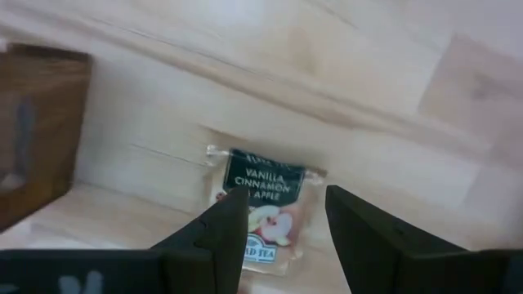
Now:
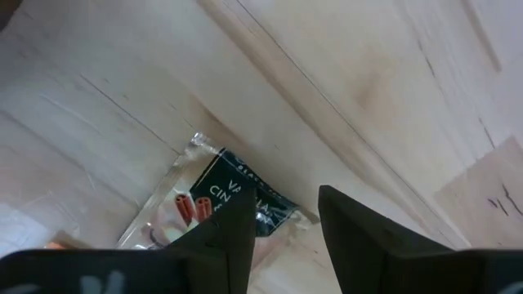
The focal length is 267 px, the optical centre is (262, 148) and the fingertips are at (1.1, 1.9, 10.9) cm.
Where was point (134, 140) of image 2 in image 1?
[172, 169]
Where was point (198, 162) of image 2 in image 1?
[218, 166]
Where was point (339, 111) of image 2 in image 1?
[299, 86]
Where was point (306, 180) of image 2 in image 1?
[301, 145]
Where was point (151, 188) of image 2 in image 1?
[197, 197]
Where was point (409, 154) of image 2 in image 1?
[373, 90]
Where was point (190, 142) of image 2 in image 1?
[207, 154]
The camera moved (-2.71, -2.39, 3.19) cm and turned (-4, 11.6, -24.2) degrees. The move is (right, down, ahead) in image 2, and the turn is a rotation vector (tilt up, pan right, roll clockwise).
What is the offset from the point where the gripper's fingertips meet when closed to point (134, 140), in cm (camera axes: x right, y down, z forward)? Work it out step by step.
Match in image 1: (172, 169)
Lens distortion: small
Corrected for the turn = (172, 169) rotated by (4, -11.6, 24.2) degrees = (111, 97)
Parallax in y = 97 − 140 = -43 px
Pixels from centre = 97 − 148 = -51 px
Depth = (focal length × move down − pixels from centre × move ahead) ÷ parallax = (267 × (-2.39) − (-51) × 3.19) ÷ (-43) = (-638.13 − (-162.69)) ÷ (-43) = -475.44 ÷ (-43) = 11.1 cm
Right of the camera = (x − centre x) × depth ÷ focal length = (134 − 262) × 11.1 ÷ 267 = -5.3 cm
Down from the camera = (y − centre y) × depth ÷ focal length = (140 − 148) × 11.1 ÷ 267 = -0.3 cm
Offset = (right, down, depth) − fingertips = (-5.3, -0.3, 11.1) − (1.1, 1.9, 10.9) = (-6.4, -2.2, 0.2) cm
Between the fingers? no
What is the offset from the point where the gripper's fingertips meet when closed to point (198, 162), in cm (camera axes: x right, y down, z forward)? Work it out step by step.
Match in image 1: (218, 166)
Lens distortion: small
Corrected for the turn = (218, 166) rotated by (4, -11.6, 24.2) degrees = (162, 116)
Parallax in y = 116 − 162 = -46 px
Pixels from centre = 116 − 148 = -32 px
Depth = (focal length × move down − pixels from centre × move ahead) ÷ parallax = (267 × (-2.39) − (-32) × 3.19) ÷ (-46) = (-638.13 − (-102.08)) ÷ (-46) = -536.05 ÷ (-46) = 11.7 cm
Right of the camera = (x − centre x) × depth ÷ focal length = (198 − 262) × 11.7 ÷ 267 = -2.8 cm
Down from the camera = (y − centre y) × depth ÷ focal length = (162 − 148) × 11.7 ÷ 267 = 0.6 cm
Offset = (right, down, depth) − fingertips = (-2.8, 0.6, 11.7) − (1.1, 1.9, 10.9) = (-3.9, -1.3, 0.8) cm
Between the fingers? maybe
